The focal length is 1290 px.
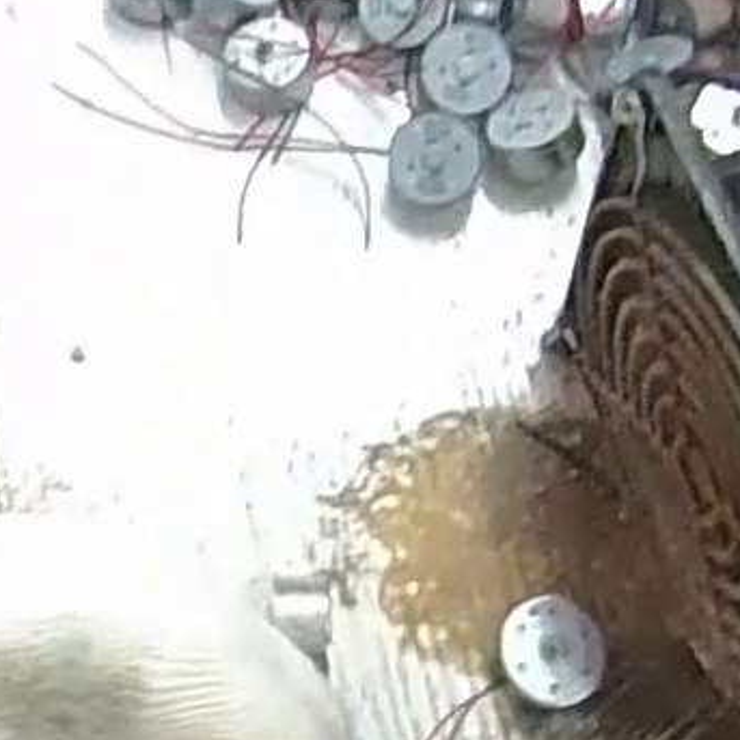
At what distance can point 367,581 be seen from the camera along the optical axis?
0.31 m

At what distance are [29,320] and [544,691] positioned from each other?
0.16m

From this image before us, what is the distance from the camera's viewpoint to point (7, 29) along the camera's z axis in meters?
0.37

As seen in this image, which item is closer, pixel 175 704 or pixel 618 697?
pixel 175 704

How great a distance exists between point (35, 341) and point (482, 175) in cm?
12.5

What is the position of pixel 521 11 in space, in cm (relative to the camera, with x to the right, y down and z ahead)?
(4.1, -9.7, 34.5)

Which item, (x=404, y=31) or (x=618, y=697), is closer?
(x=618, y=697)

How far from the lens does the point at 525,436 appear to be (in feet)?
1.07

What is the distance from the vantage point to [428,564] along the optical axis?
0.32 m

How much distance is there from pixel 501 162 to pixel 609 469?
0.278 ft

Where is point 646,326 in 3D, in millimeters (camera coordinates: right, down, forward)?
(55, -9, 256)

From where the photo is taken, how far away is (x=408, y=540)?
31.6 cm

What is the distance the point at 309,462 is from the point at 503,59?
11.9 cm

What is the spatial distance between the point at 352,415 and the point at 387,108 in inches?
3.58

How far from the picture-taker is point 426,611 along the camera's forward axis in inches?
12.26

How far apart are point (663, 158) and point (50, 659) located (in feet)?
0.45

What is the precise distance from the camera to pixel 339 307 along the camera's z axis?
338 millimetres

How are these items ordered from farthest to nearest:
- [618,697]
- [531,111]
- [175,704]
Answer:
[531,111] > [618,697] > [175,704]

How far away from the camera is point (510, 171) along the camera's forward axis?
0.34 meters

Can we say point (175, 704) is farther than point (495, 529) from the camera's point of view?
No

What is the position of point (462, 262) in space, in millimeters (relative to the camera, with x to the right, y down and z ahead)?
(25, -29, 343)

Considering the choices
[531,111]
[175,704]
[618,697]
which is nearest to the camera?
[175,704]

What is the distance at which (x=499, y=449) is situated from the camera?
1.060ft
